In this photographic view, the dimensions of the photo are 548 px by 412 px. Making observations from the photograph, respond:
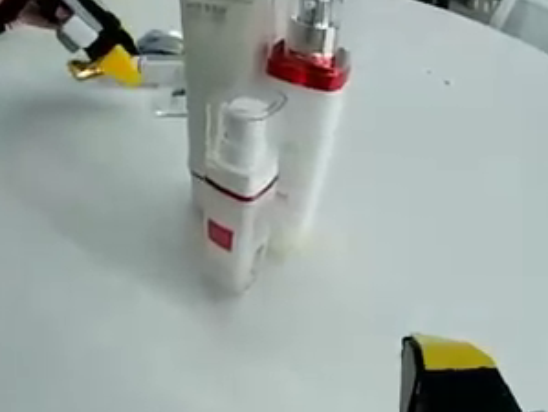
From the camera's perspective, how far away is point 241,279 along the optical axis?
0.693ft

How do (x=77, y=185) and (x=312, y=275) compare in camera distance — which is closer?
(x=312, y=275)

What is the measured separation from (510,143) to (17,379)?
519 mm

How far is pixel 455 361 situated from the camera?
9.5 cm

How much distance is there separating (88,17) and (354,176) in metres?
0.274

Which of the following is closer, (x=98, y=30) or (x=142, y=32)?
(x=98, y=30)

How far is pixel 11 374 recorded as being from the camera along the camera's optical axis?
0.161 m

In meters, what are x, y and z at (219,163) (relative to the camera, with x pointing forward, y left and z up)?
(0.165, 0.024, 0.018)

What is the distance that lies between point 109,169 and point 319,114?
0.191 meters

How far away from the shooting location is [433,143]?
0.379m

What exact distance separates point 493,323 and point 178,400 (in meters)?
0.209

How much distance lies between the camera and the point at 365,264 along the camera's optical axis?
0.257m

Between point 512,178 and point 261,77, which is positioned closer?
point 261,77

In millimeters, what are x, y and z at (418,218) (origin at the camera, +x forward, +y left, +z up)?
(295, -116, -12)

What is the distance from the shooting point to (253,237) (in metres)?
0.190

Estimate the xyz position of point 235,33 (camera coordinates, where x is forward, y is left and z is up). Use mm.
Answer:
(177, 16, 85)

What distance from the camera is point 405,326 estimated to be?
0.225 m

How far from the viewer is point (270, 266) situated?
0.807 feet

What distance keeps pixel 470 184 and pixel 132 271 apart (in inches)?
11.93

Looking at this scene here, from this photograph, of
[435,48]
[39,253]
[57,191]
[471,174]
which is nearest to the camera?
[39,253]

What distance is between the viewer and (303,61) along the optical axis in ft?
0.555

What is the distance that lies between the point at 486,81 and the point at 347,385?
0.553 m

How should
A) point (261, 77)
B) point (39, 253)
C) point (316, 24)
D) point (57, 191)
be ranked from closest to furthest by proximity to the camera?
point (316, 24), point (261, 77), point (39, 253), point (57, 191)
